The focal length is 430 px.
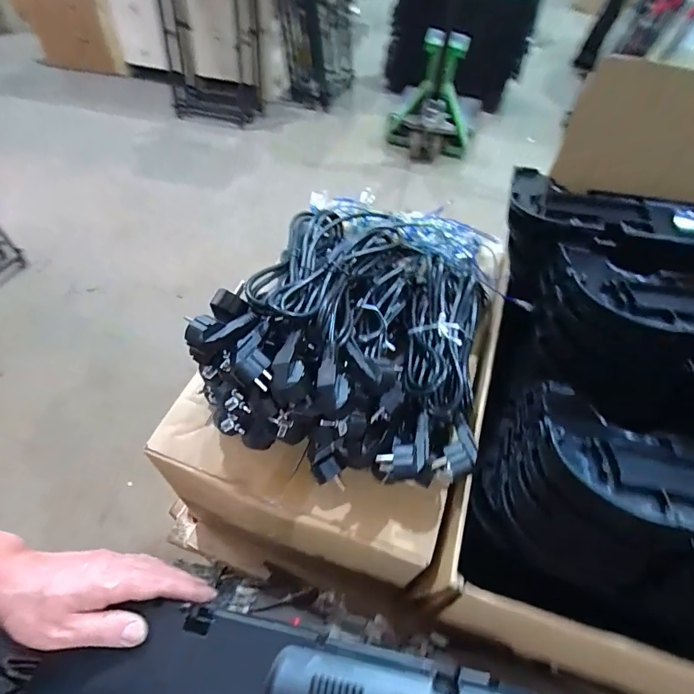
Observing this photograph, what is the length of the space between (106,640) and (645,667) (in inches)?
18.94

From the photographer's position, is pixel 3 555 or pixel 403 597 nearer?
pixel 3 555

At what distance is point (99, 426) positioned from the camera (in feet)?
5.257

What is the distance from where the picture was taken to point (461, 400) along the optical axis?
0.484 meters

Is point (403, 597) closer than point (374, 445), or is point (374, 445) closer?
point (374, 445)

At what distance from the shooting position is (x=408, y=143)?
2.563 meters

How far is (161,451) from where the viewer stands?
48.5 cm

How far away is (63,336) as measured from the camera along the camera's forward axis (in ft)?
6.043

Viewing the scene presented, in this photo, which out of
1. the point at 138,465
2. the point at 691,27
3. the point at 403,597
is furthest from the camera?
the point at 691,27

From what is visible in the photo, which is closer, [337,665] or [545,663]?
[337,665]

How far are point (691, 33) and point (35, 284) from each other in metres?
3.207

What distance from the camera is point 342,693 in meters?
0.374

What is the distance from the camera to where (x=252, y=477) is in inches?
19.07

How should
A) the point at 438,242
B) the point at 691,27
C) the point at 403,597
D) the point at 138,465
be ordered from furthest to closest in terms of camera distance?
the point at 691,27 → the point at 138,465 → the point at 438,242 → the point at 403,597

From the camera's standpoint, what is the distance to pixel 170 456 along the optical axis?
1.587 ft

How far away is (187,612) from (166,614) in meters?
0.019

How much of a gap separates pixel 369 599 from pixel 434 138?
8.746ft

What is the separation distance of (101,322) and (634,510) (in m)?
2.076

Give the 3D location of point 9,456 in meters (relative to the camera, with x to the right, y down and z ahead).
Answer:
(-1.143, 0.369, 1.451)

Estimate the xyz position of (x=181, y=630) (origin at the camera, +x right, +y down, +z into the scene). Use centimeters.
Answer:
(-15.6, 26.6, 40.4)

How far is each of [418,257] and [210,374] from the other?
0.365 m

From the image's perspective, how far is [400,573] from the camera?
0.464 m

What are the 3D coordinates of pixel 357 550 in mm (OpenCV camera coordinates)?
(12, 218, 460)
